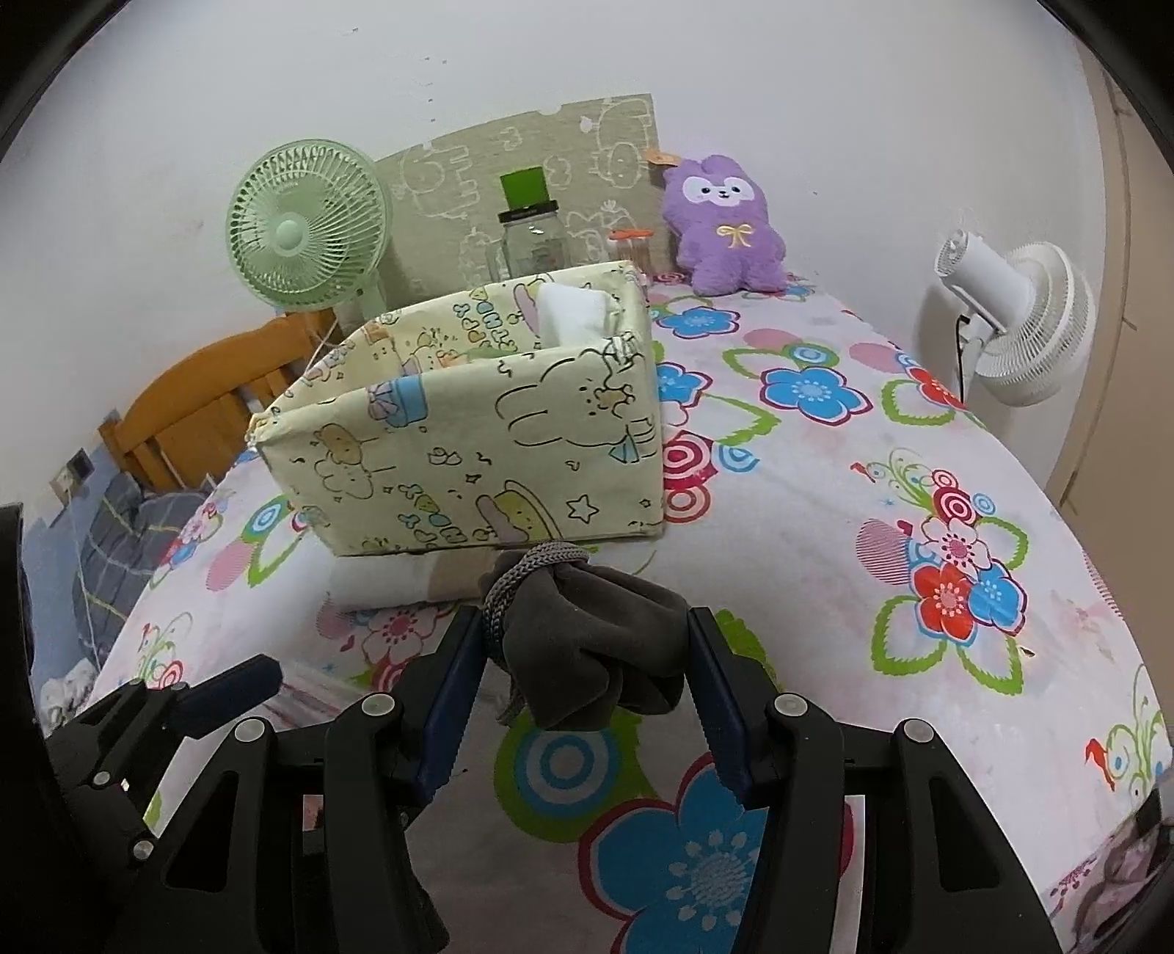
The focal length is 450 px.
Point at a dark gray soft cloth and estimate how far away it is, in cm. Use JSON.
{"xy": [593, 641], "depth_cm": 9.2}
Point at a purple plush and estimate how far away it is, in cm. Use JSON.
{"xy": [731, 249], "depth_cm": 44.1}
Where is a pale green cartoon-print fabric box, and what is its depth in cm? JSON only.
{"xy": [438, 428], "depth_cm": 17.4}
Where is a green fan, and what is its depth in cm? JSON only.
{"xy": [312, 207], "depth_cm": 33.6}
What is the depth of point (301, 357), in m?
0.641
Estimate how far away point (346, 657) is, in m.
0.188
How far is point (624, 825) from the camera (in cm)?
11.7
